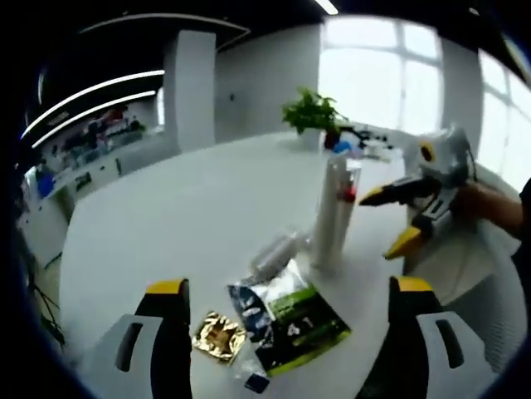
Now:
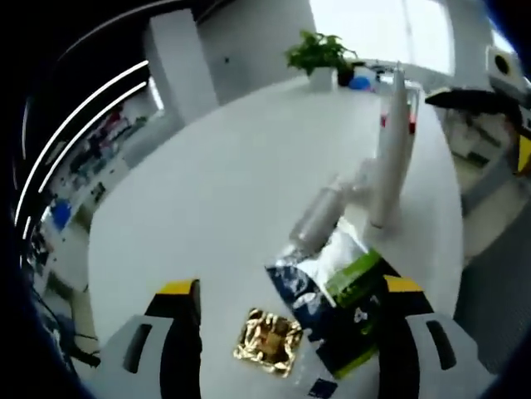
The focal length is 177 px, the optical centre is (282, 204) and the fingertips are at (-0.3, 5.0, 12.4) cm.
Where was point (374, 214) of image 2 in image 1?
[314, 259]
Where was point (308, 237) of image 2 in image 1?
[263, 268]
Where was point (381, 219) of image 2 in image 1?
[319, 263]
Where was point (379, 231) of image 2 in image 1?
[320, 273]
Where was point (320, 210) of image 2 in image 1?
[276, 251]
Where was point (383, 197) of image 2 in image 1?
[320, 249]
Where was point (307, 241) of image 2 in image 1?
[262, 271]
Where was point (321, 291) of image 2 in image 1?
[265, 308]
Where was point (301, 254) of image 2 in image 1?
[255, 280]
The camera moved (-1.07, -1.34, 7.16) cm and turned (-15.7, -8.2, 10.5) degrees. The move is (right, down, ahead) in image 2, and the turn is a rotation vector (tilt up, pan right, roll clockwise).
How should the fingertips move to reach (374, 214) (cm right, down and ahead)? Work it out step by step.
Match in image 1: (314, 259)
Lens distortion: too large to triangulate
Estimated depth ≈ 15.7 cm
Right of the camera ≈ 9.0 cm
Down from the camera ≈ 0.9 cm
Offset = (right, down, depth) - fingertips = (9.0, 0.9, 15.7) - (-0.3, 5.0, 12.4) = (9.3, -4.1, 3.3) cm
If I closed now, would that point be between the fingertips? no
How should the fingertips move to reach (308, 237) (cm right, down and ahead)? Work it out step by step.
Match in image 1: (263, 268)
Lens distortion: too large to triangulate
Estimated depth ≈ 18.5 cm
Right of the camera = (x - centre x) · depth / focal length = (308 - 282) · 18.5 / 177 = 2.7 cm
Down from the camera = (y - centre y) · depth / focal length = (237 - 204) · 18.5 / 177 = 3.4 cm
Offset = (right, down, depth) - fingertips = (2.7, 3.4, 18.5) - (-0.3, 5.0, 12.4) = (3.0, -1.6, 6.1) cm
If I closed now, would that point be between the fingertips? no
